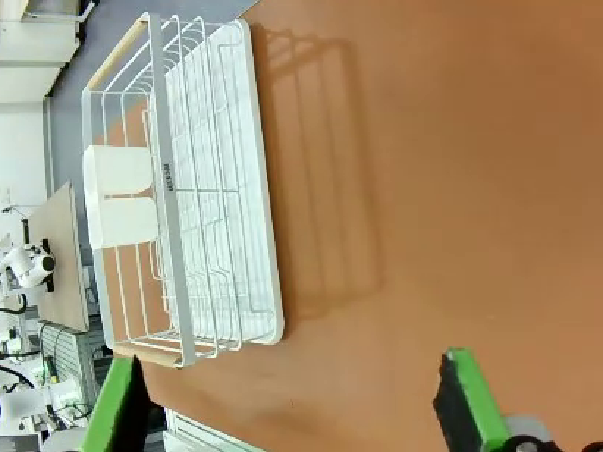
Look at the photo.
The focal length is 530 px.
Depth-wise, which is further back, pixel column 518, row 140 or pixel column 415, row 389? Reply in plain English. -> Measured from the camera, the farther of pixel column 518, row 140 and pixel column 415, row 389 is pixel column 415, row 389.
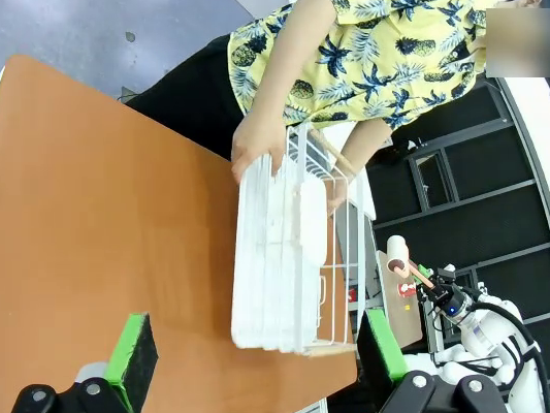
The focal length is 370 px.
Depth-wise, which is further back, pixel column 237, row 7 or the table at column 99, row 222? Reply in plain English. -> Measured from the camera, the farther of pixel column 237, row 7 and the table at column 99, row 222 is pixel column 237, row 7.
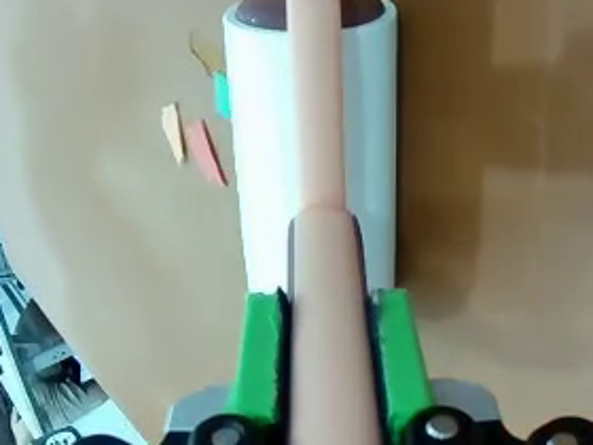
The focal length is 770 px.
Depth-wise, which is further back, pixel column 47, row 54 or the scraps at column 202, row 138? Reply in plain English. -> Measured from the camera, the farther of pixel column 47, row 54 and the scraps at column 202, row 138 is pixel column 47, row 54.
